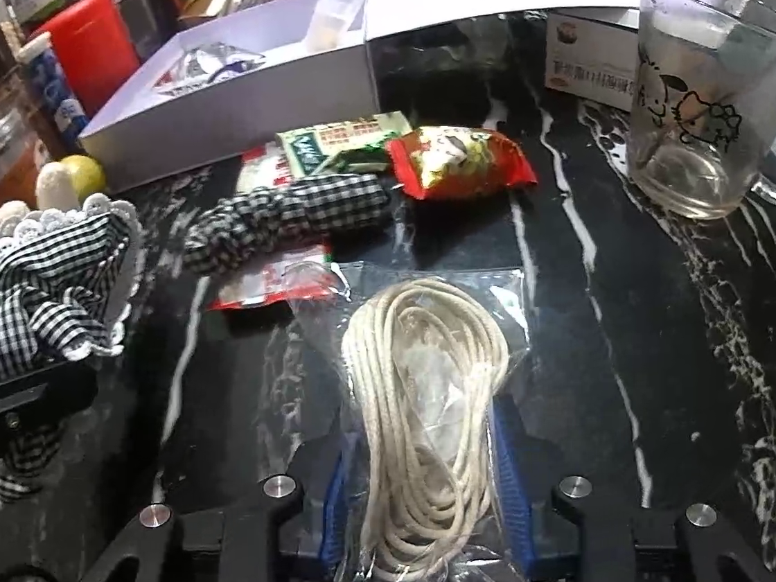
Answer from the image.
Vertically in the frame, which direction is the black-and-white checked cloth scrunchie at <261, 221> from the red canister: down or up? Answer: Down
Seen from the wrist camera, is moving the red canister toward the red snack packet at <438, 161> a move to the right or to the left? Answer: Right
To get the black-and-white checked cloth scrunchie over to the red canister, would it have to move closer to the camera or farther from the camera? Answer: Farther
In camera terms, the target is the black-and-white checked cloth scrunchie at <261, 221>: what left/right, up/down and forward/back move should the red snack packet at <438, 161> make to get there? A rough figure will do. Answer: Left by 8 cm, down by 3 cm, back by 1 cm
